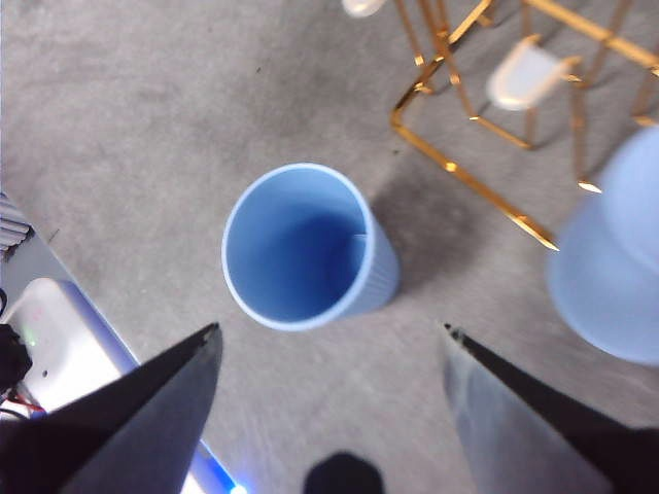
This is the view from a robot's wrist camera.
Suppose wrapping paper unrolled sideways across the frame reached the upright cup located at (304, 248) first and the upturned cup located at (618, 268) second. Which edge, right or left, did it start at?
left
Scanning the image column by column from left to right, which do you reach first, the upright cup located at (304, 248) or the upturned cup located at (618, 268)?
the upright cup
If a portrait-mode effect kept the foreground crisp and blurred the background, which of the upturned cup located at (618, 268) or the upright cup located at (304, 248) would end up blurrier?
the upright cup
